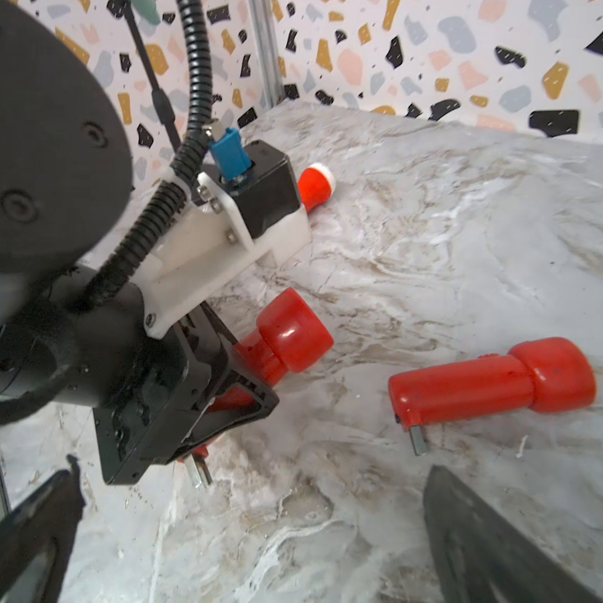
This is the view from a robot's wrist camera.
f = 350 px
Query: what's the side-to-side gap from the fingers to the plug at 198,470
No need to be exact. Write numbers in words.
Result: left: three centimetres
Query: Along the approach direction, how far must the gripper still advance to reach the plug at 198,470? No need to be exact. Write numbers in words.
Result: nine centimetres
